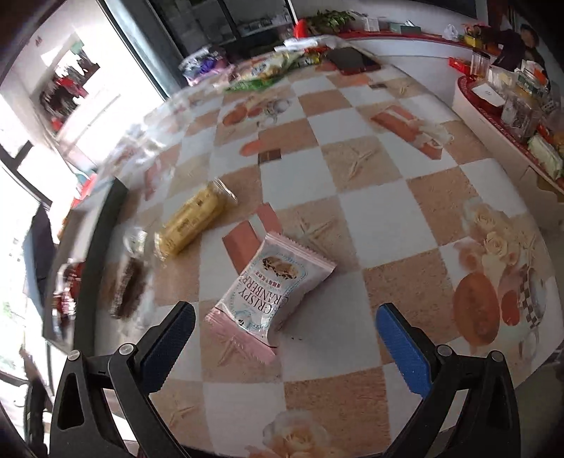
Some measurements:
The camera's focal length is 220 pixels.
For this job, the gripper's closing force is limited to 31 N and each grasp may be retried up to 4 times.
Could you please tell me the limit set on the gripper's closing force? The gripper's closing force is limited to 31 N.
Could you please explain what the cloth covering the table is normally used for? It is normally used to protect and decorate a table.
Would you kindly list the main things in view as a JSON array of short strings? ["gripper fingers", "table", "patterned tablecloth", "snack packets", "open container"]
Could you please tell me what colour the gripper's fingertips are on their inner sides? Blue
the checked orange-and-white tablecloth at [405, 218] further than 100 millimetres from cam yes
